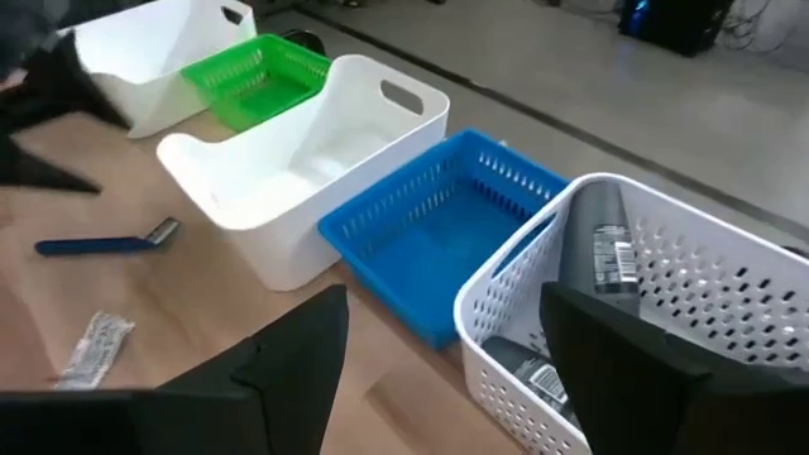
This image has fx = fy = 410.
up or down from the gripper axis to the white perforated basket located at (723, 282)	down
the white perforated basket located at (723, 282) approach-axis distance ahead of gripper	108 millimetres
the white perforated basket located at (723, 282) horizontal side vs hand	right
